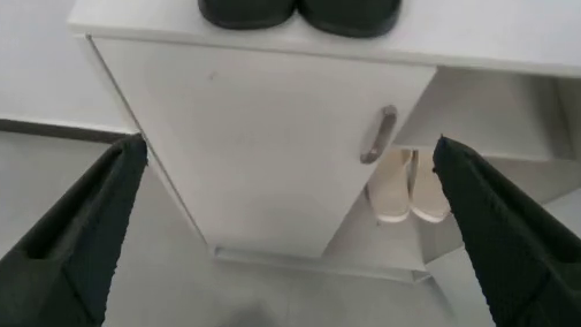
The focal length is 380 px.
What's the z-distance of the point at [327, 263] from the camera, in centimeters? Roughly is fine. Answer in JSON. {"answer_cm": 106}
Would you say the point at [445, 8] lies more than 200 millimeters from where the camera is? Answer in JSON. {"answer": true}
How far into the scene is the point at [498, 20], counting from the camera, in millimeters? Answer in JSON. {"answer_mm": 334}
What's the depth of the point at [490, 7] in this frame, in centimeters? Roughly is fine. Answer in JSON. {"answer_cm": 34}
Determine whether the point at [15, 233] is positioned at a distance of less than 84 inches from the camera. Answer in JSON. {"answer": true}
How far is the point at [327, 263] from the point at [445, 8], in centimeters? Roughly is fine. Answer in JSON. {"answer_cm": 84}
